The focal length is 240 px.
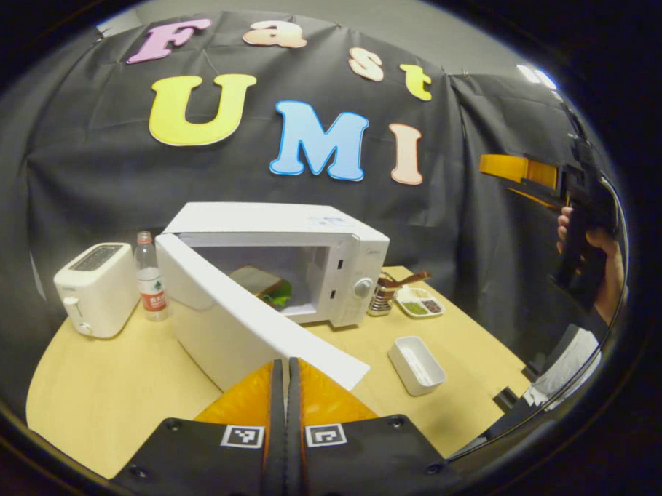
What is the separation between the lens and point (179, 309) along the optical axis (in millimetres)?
273

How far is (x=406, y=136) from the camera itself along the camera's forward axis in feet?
2.87

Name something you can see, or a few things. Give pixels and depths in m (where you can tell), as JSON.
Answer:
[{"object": "white tray", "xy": [416, 366]}, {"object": "bottle", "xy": [150, 278], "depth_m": 0.390}, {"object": "tabletop", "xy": [108, 398]}]

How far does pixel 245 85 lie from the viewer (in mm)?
557

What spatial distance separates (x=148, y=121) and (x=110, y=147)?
153mm

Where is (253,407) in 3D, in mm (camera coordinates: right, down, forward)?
(-30, 80, 75)

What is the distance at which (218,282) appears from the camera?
20.3 cm

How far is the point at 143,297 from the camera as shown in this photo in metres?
0.39

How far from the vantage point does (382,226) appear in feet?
3.06

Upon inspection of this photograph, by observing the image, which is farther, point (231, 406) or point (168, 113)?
point (168, 113)

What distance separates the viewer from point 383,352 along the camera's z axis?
1.589 ft

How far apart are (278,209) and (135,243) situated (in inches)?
18.86

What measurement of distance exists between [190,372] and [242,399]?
36.5 centimetres

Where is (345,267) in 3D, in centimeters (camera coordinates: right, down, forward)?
(3.1, 4.5, 48.6)

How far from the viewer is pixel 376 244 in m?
0.47

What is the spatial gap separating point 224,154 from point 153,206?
286 millimetres

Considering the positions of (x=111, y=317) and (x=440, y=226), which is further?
(x=440, y=226)

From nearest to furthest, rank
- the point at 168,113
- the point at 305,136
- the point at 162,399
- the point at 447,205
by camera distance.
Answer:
1. the point at 162,399
2. the point at 168,113
3. the point at 305,136
4. the point at 447,205
